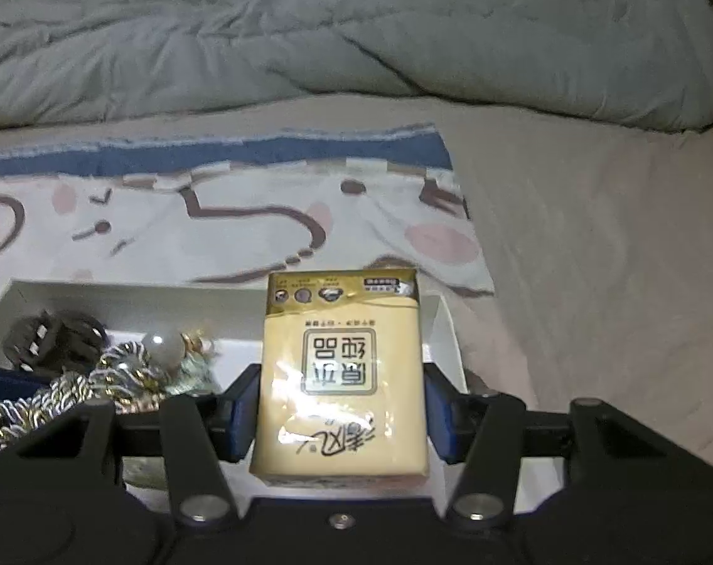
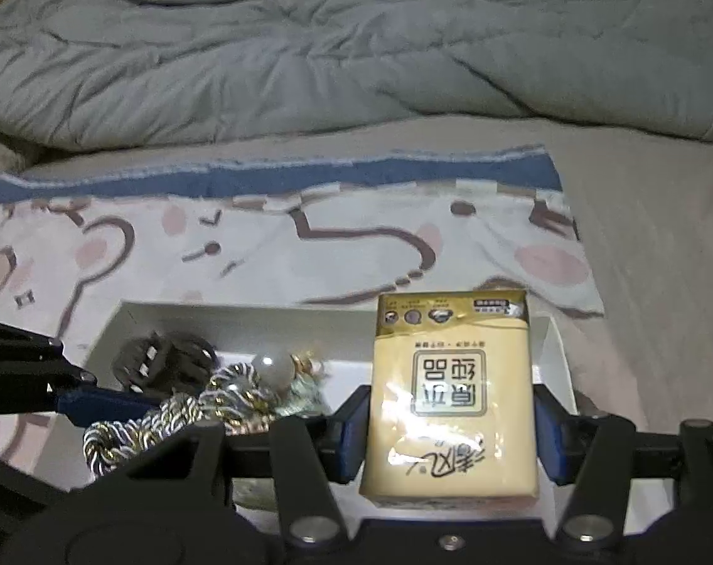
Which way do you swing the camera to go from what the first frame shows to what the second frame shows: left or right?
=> left
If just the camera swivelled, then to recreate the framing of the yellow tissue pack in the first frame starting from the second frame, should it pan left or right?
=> right
